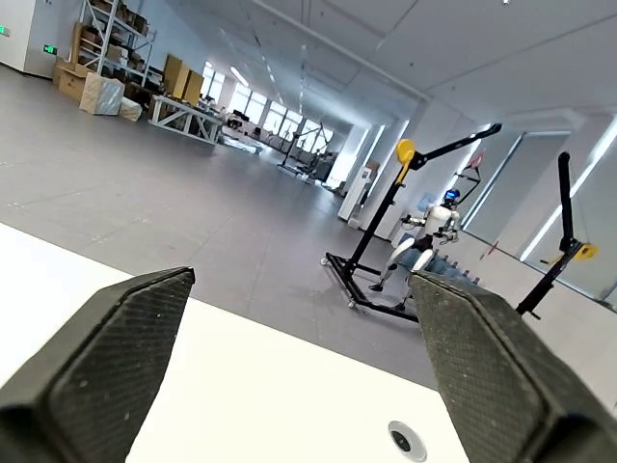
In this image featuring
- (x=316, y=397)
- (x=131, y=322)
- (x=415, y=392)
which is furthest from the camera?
(x=415, y=392)

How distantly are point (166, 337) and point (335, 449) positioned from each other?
336 millimetres

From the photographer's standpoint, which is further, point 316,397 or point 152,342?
point 316,397

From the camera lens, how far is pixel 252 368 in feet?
1.293

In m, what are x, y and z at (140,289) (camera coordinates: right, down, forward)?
(-0.043, 0.009, 0.075)

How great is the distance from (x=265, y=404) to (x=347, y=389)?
144 mm

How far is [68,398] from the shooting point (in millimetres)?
55

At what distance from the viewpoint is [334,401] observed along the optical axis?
1.336ft

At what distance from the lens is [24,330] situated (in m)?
0.298

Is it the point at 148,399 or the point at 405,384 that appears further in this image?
the point at 405,384

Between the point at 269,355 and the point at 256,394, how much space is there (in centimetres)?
7.2

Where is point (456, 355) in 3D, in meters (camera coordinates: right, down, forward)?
(0.038, 0.026, 0.074)

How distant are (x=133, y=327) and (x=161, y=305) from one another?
14 millimetres

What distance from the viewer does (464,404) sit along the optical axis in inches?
2.79

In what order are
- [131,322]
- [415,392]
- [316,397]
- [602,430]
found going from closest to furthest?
[602,430] < [131,322] < [316,397] < [415,392]

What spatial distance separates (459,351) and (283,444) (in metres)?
0.314

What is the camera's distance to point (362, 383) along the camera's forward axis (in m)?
0.469

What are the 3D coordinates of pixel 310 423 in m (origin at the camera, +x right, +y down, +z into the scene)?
(0.003, 0.209, 0.359)

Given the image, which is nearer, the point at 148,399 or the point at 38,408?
the point at 38,408

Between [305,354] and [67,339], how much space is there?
43.5 centimetres

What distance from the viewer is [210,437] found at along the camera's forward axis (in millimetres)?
291

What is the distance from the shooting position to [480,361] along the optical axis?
6.5 cm

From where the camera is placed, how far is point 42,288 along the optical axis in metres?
0.354
